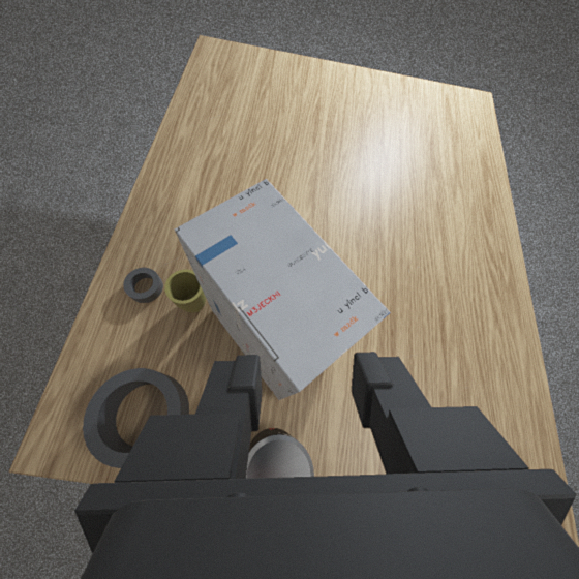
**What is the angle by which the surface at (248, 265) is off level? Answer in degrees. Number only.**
0

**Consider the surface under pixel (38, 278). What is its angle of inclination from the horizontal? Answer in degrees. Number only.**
0

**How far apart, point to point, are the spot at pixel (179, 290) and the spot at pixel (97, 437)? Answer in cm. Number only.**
19.5

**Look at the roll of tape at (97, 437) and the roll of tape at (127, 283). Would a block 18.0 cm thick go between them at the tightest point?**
Nope

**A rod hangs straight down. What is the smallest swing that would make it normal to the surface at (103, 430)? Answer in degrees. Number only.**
90

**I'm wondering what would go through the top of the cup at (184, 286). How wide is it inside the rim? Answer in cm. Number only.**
4.0

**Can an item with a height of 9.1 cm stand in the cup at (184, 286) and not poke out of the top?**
Nope

